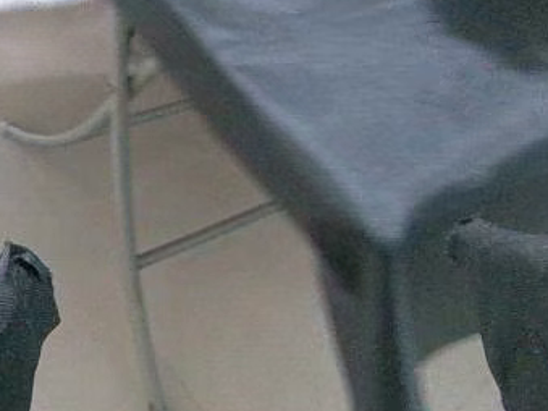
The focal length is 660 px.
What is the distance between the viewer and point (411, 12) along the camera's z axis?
0.737 feet

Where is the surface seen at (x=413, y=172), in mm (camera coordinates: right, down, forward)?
(36, -9, 178)

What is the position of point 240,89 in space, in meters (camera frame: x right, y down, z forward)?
(-0.010, -0.034, 0.194)

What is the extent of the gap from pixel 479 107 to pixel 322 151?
0.167 feet

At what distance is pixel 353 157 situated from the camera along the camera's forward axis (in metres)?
0.180

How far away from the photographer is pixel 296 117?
7.34 inches

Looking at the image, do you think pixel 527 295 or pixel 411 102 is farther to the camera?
pixel 411 102

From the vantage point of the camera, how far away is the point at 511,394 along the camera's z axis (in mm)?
92

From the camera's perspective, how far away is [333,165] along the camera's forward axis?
177 millimetres

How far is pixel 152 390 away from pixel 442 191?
26.43 inches

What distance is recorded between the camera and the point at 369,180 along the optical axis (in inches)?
6.89

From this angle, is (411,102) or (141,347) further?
(141,347)

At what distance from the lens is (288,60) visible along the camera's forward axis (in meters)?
0.201

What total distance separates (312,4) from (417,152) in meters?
0.070

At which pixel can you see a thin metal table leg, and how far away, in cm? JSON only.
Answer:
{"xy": [134, 258], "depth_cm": 75.4}

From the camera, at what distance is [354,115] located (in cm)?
19.0

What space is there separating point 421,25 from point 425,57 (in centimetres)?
1.7

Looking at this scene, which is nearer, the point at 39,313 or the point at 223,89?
the point at 39,313
